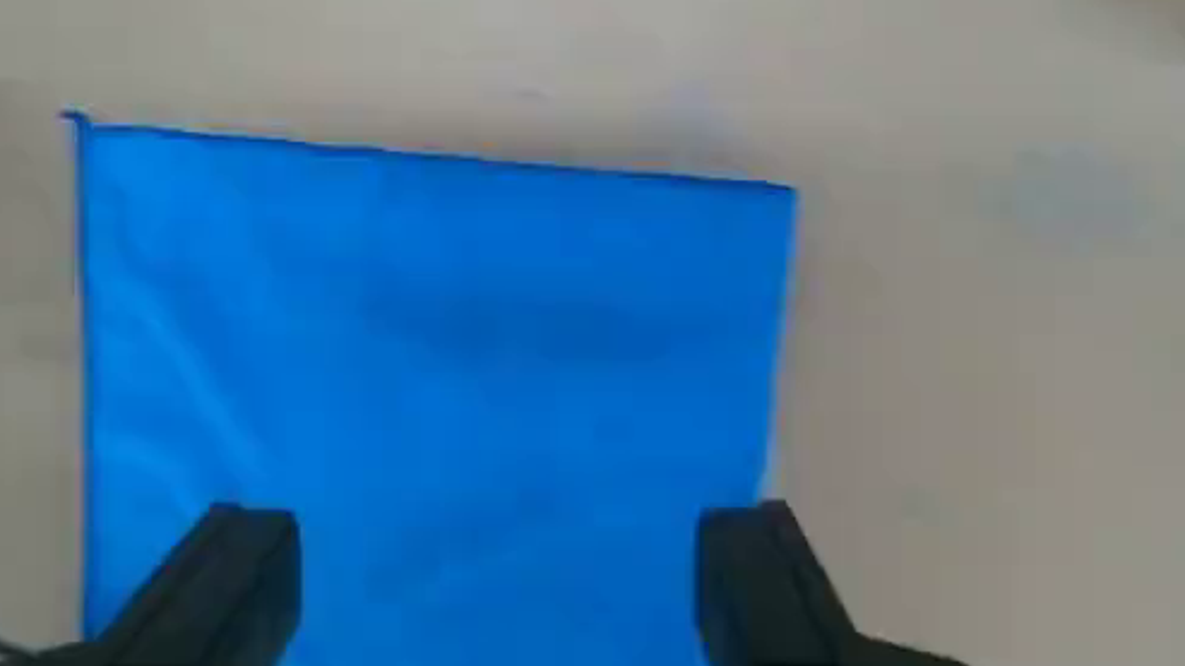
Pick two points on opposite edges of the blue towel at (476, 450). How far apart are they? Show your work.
True size ≈ 37.8 cm
Endpoints: (88, 413), (761, 478)
Size in the image = √((761 − 88)² + (478 − 413)²) = 676 px
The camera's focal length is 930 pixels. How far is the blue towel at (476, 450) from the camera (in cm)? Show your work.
Distance = focal length × true size / size in the image = 930 × 37.8 / 676 = 52.0 cm
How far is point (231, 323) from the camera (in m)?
0.51
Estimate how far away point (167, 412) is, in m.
0.51
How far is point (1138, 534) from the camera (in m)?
0.55
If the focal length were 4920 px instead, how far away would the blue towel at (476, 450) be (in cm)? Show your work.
Distance = focal length × true size / size in the image = 4920 × 37.8 / 676 = 275.1 cm
